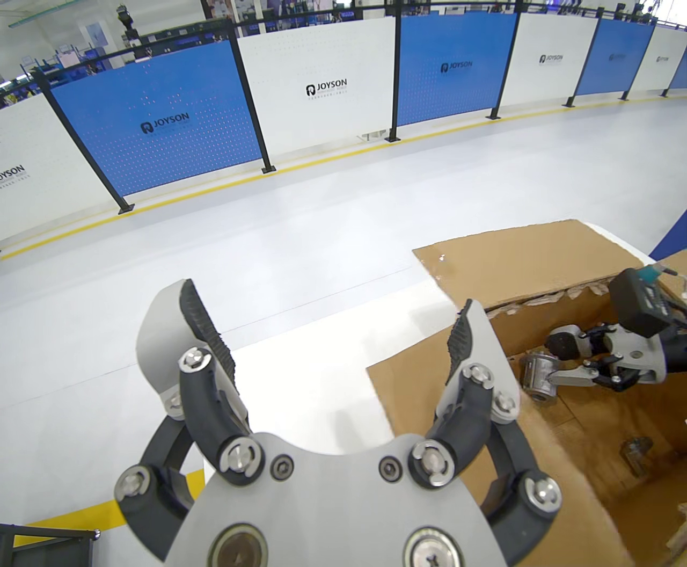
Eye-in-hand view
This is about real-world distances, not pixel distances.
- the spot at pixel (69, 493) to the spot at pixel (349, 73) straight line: 134 in
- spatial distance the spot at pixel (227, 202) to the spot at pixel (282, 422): 91 in
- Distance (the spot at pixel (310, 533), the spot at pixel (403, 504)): 1 in
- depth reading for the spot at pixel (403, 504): 3 in
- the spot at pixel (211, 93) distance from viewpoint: 83 in
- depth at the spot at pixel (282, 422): 15 in
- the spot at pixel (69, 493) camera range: 37 in
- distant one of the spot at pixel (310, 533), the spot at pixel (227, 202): the spot at pixel (227, 202)
